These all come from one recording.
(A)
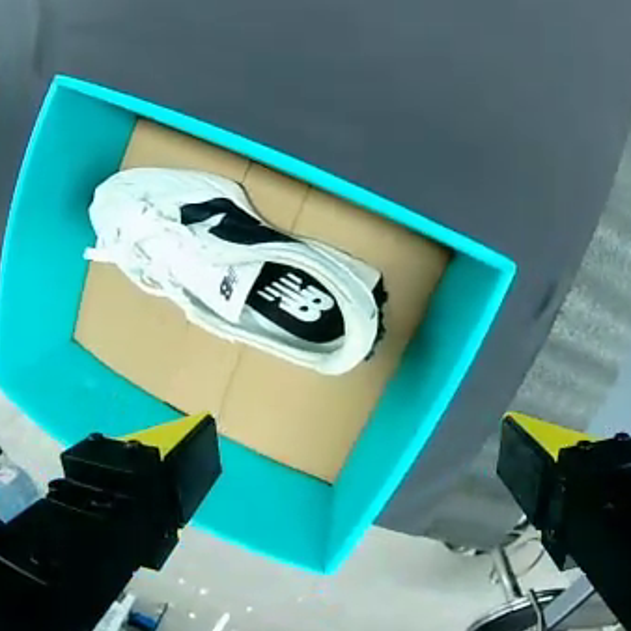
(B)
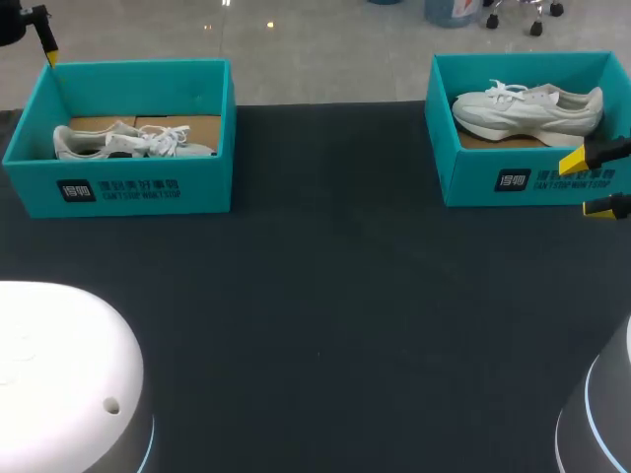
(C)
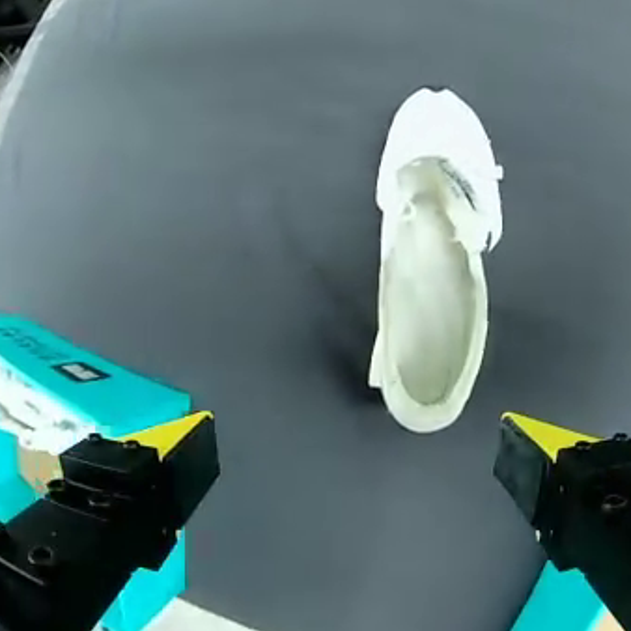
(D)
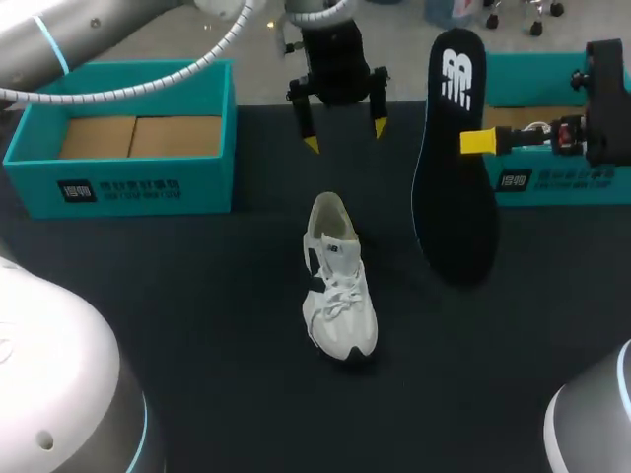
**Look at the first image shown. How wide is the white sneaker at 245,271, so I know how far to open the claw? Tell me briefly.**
9.2 cm wide.

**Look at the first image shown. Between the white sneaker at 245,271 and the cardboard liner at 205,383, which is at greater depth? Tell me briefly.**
The cardboard liner is the more distant one.

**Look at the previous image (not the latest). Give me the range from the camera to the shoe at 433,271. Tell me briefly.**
26.6 cm, roughly.

